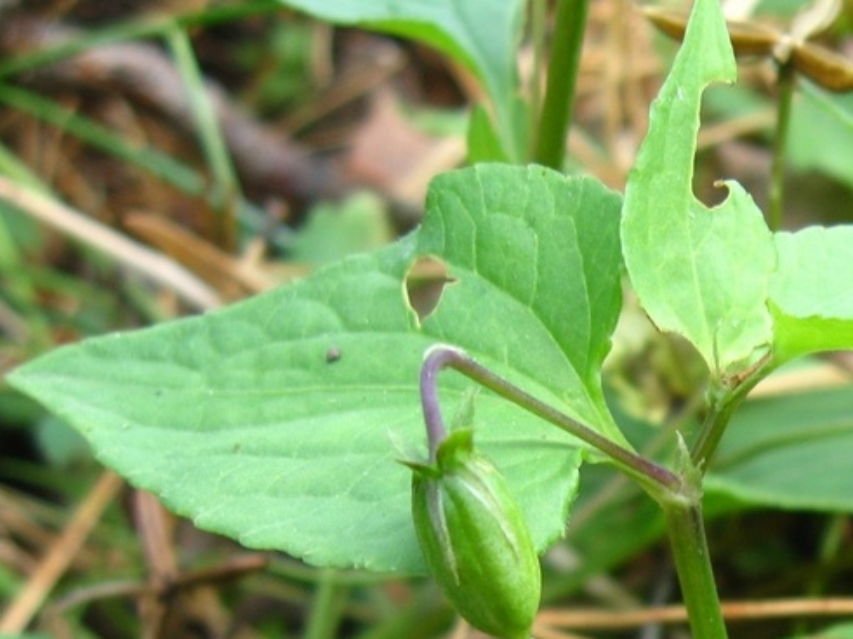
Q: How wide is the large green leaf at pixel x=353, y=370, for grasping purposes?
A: I'd say 1.9 cm.
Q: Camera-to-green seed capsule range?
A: Its depth is about 10.4 cm.
